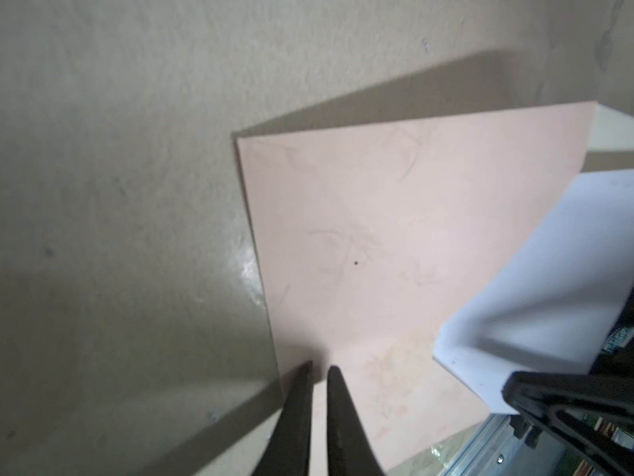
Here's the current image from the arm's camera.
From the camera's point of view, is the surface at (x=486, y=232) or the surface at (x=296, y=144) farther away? the surface at (x=486, y=232)
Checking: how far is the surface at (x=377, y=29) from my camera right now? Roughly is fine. around 70 mm
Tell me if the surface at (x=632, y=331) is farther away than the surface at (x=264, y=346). yes
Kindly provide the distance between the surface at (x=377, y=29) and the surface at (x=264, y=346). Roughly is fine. around 91 mm
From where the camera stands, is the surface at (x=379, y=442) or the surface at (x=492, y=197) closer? the surface at (x=492, y=197)
